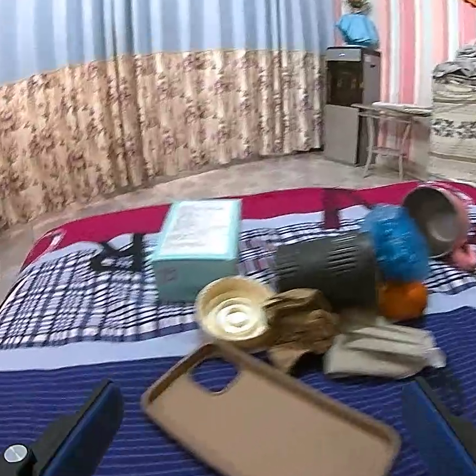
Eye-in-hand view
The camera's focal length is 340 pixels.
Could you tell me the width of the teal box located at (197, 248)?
0.072 m.
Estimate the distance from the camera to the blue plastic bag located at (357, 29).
2.078 m.
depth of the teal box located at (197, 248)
0.278 m.
